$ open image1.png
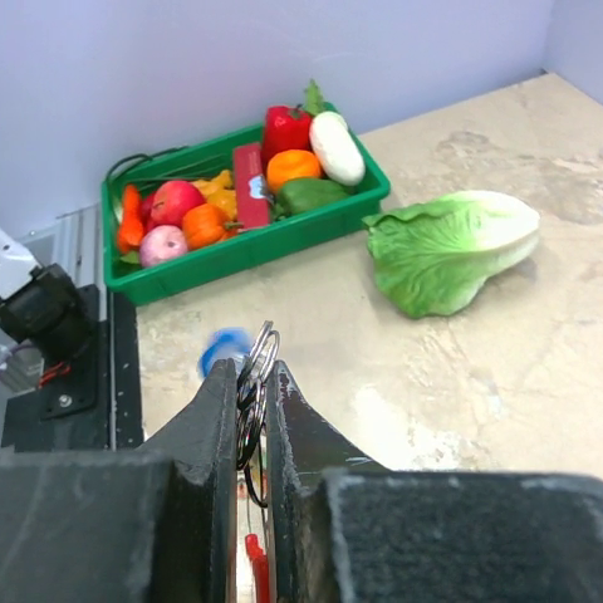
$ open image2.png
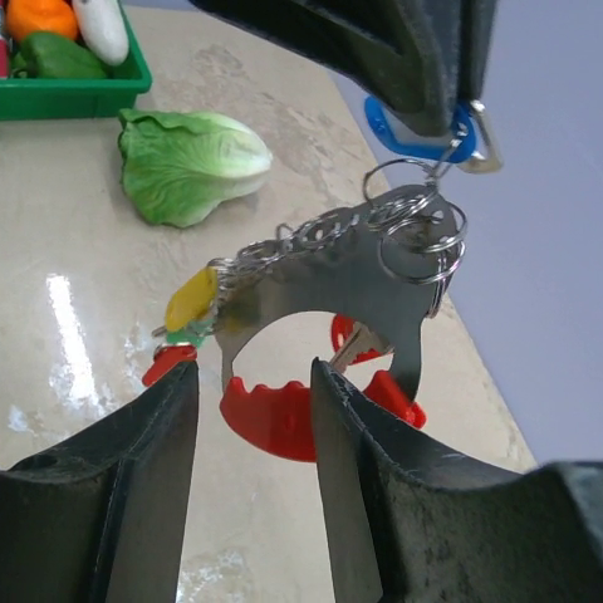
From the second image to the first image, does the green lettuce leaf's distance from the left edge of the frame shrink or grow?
Grow.
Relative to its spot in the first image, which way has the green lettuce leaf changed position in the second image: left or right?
Left.
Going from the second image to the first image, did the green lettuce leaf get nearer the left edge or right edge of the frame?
Right edge.
